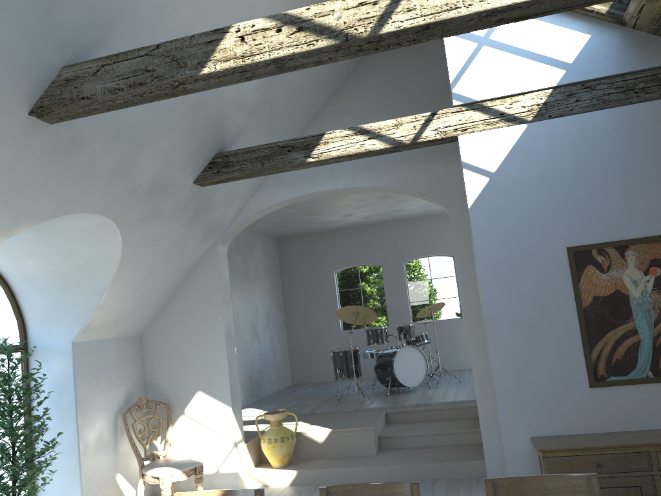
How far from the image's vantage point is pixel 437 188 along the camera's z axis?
5867mm

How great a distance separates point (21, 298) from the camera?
544 cm

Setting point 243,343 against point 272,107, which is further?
point 243,343

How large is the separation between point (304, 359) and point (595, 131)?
8064 millimetres

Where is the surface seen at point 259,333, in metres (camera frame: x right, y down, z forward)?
(-1.25, 1.50, 10.05)

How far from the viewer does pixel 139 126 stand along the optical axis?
160 inches

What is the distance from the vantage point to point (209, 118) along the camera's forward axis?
466cm

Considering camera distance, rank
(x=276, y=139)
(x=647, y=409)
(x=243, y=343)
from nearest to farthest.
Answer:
(x=647, y=409), (x=276, y=139), (x=243, y=343)

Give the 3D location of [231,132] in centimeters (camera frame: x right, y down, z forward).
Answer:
(-88, -103, 507)

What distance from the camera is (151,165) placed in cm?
448

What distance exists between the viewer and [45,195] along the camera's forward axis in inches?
149

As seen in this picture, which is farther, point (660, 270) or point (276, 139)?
point (276, 139)

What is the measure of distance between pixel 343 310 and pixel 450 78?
4662mm

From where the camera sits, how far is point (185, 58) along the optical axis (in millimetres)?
3019

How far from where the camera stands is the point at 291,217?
9.43 m

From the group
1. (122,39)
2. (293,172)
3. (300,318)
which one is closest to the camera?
(122,39)

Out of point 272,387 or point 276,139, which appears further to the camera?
point 272,387

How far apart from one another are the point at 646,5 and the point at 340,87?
3049 millimetres

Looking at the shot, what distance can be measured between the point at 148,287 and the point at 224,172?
5.32 feet

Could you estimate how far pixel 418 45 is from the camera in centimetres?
605

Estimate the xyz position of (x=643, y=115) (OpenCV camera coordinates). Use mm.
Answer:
(2344, -992, 4281)

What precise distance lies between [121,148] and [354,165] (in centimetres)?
269

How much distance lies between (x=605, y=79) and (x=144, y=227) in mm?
3950
